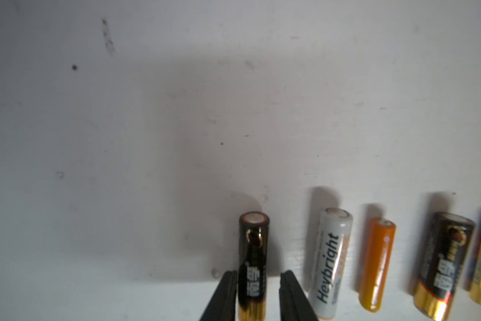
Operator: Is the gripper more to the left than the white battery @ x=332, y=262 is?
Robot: yes
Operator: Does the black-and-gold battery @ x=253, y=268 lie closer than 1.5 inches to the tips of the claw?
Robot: yes
